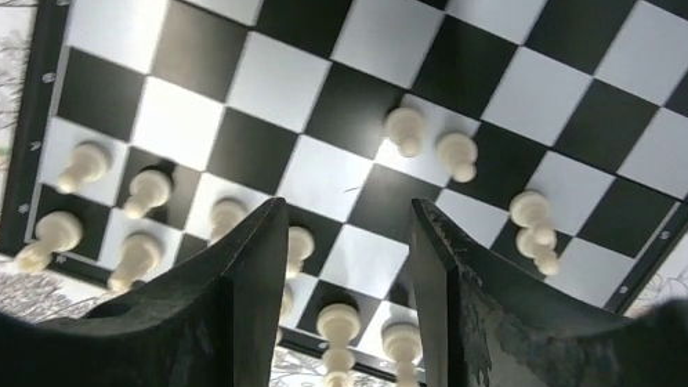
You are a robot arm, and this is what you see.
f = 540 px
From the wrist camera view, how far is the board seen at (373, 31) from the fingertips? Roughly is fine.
Approx. 80 mm
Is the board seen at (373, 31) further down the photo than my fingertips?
No
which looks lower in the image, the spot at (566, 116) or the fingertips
The fingertips
